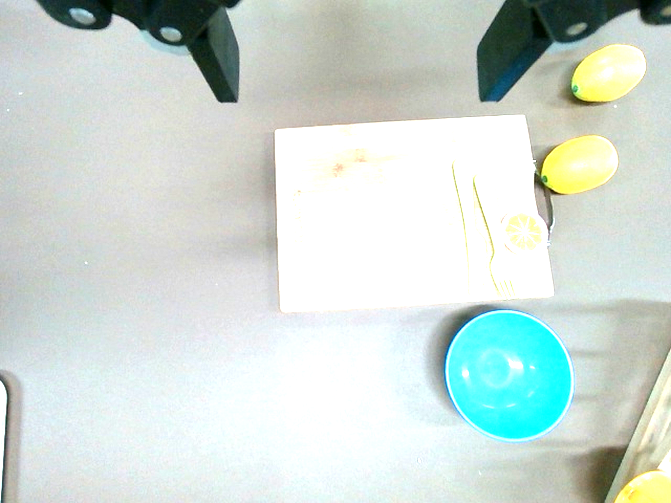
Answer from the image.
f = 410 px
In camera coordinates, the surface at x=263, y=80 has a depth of 56.0 cm.
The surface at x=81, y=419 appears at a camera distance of 48.4 cm.
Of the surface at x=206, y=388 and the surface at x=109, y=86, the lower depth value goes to the surface at x=206, y=388.
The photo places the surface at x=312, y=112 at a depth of 54.8 cm.
